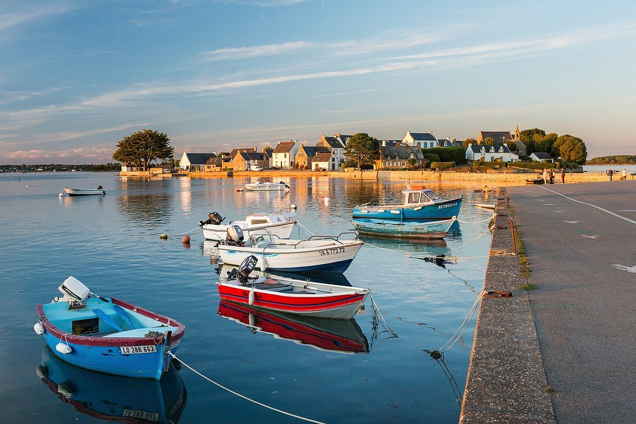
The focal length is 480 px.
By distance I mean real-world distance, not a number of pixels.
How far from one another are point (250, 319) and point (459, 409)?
26.5 feet

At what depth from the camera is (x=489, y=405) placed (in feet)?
22.1

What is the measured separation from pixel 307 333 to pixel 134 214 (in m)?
42.9

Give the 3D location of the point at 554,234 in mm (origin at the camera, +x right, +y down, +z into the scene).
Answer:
(10594, 998, 21641)

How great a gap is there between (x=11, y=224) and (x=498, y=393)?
1936 inches

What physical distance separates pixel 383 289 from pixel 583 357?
11.3 meters

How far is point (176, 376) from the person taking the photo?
11266 millimetres

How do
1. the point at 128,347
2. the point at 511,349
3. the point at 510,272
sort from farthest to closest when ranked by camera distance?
the point at 510,272 → the point at 128,347 → the point at 511,349

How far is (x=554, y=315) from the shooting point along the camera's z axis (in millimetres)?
10320

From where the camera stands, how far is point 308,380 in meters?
10.8

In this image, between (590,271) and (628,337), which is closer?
(628,337)

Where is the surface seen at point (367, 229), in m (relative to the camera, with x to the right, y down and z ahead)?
(3.45, 1.19, 33.66)

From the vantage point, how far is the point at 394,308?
53.2 feet

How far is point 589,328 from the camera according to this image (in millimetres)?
9305

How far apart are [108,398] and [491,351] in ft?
26.0

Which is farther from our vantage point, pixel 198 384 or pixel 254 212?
pixel 254 212

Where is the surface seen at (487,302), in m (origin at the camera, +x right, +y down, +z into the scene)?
(4.17, 2.21, 11.86)

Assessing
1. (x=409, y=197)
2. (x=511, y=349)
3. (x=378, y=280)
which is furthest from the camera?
(x=409, y=197)

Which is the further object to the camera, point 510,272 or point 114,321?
point 510,272

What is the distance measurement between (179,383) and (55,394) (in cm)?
268

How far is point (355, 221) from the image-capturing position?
1367 inches

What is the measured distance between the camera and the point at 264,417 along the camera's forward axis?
30.2 feet

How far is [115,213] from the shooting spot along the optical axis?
53.9 meters
